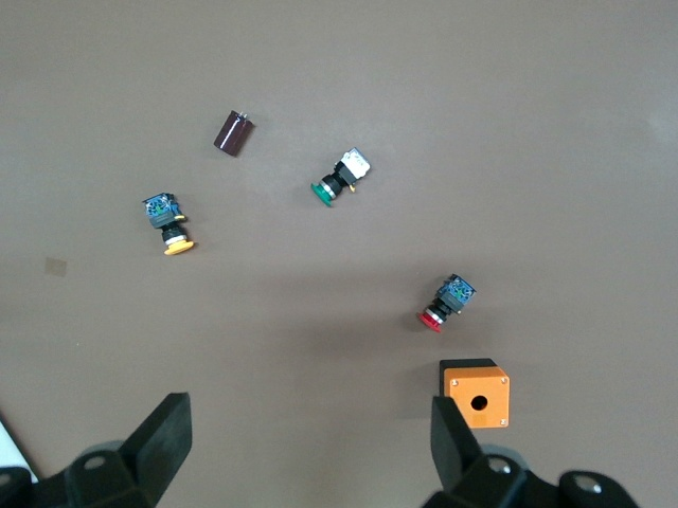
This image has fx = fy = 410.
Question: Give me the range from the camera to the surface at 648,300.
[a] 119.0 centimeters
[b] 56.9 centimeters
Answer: b

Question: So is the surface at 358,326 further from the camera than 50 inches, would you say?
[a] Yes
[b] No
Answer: b

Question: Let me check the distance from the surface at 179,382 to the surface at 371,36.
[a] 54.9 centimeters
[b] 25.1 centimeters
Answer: a

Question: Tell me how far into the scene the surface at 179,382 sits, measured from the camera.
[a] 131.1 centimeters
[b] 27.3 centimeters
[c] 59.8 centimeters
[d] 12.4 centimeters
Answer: c

